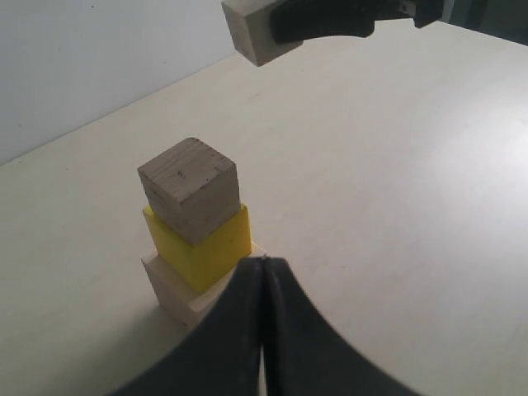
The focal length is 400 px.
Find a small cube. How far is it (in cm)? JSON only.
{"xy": [190, 181], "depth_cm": 26.8}
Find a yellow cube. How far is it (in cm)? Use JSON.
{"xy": [202, 263], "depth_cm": 31.3}
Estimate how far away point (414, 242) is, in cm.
46.2
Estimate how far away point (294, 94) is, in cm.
70.9
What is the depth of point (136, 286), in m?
0.440
